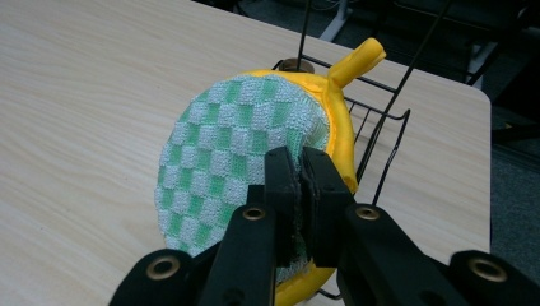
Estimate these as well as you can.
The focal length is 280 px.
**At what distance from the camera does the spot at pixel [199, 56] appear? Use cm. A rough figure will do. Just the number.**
40

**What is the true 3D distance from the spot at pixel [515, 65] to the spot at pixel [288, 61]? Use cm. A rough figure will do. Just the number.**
174

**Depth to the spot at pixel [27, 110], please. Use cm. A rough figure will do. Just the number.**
32

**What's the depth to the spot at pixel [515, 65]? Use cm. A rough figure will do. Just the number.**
150

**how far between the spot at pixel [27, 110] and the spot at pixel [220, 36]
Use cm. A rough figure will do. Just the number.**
27

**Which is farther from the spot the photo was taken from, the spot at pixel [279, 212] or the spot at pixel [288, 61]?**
spot at pixel [288, 61]

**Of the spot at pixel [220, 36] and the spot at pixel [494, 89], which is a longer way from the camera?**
spot at pixel [494, 89]

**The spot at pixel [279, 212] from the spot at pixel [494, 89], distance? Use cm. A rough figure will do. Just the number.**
175

